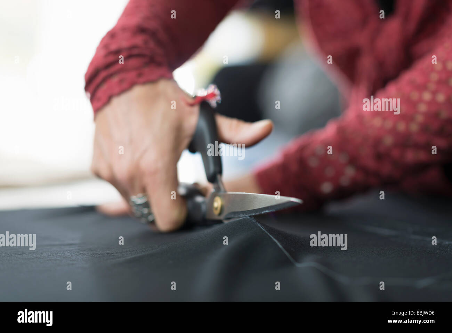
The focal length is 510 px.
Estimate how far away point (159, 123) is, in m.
0.420
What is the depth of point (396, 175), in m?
0.482
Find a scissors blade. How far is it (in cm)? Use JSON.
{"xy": [247, 204], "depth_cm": 36.5}
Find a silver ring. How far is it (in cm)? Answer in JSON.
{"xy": [141, 208], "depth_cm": 44.2}
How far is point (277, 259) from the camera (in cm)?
30.7
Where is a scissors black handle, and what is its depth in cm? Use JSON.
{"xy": [207, 141], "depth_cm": 41.6}
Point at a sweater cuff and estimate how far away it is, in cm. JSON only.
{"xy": [124, 83], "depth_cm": 42.6}
